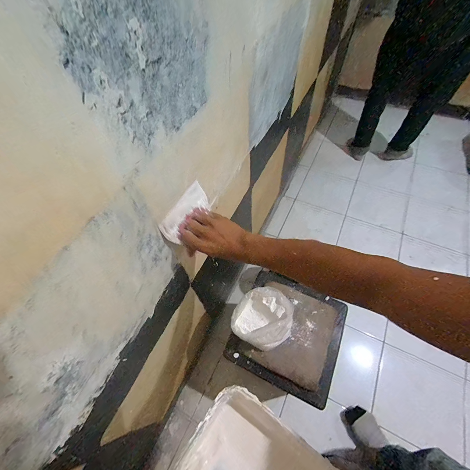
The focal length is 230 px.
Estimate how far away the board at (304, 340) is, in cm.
69.3
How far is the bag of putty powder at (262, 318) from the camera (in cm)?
67.5
